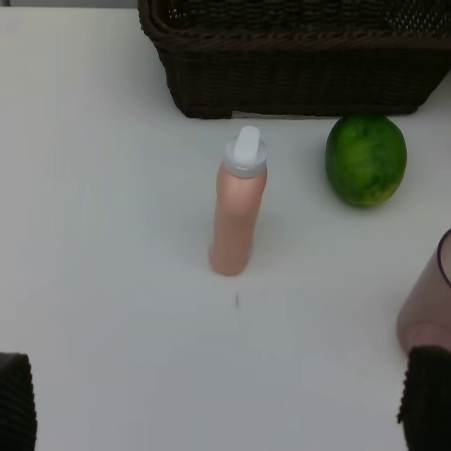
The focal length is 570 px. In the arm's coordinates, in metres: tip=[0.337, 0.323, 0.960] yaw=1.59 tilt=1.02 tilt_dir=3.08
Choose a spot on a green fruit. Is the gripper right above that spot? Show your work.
Green fruit: at (365, 160)
Where the gripper would land: below the picture
Gap right in the picture ≈ 0.150 m
Gap up in the picture ≈ 0.249 m
Picture right, in the arm's axes = (cos(yaw), sin(yaw)) = (cos(1.59), sin(1.59)) = (-0.019, 1.000)
Picture up, in the arm's axes = (-sin(yaw), cos(yaw)) = (-1.000, -0.019)
Move = gap right × picture right + gap up × picture up = 0.150 × (-0.019, 1.000) + 0.249 × (-1.000, -0.019) = (-0.252, 0.145) m
Goal = tip + move = (0.337, 0.323) + (-0.252, 0.145) = (0.085, 0.468) m
Distance to move = √((-0.252)² + 0.145²) = 0.291 m
Lined up (within 0.02 m)? 0.291 ≥ 0.02, so no
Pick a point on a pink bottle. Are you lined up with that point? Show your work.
Pink bottle: at (237, 216)
Where the gripper would land: below the picture
Gap right in the picture ≈ 0.043 m
Gap up in the picture ≈ 0.174 m
Picture right, in the arm's axes = (cos(yaw), sin(yaw)) = (cos(1.59), sin(1.59)) = (-0.019, 1.000)
Picture up, in the arm's axes = (-sin(yaw), cos(yaw)) = (-1.000, -0.019)
Move = gap right × picture right + gap up × picture up = 0.043 × (-0.019, 1.000) + 0.174 × (-1.000, -0.019) = (-0.175, 0.040) m
Goal = tip + move = (0.337, 0.323) + (-0.175, 0.040) = (0.162, 0.363) m
Distance to move = √((-0.175)² + 0.040²) = 0.180 m
Lined up (within 0.02 m)? 0.180 ≥ 0.02, so no
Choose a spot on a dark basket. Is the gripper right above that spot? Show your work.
Dark basket: at (310, 66)
Where the gripper would land: below the picture
Gap right in the picture ≈ 0.113 m
Gap up in the picture ≈ 0.340 m
Picture right, in the arm's axes = (cos(yaw), sin(yaw)) = (cos(1.59), sin(1.59)) = (-0.019, 1.000)
Picture up, in the arm's axes = (-sin(yaw), cos(yaw)) = (-1.000, -0.019)
Move = gap right × picture right + gap up × picture up = 0.113 × (-0.019, 1.000) + 0.340 × (-1.000, -0.019) = (-0.342, 0.107) m
Goal = tip + move = (0.337, 0.323) + (-0.342, 0.107) = (-0.005, 0.430) m
Distance to move = √((-0.342)² + 0.107²) = 0.358 m
Lined up (within 0.02 m)? 0.358 ≥ 0.02, so no
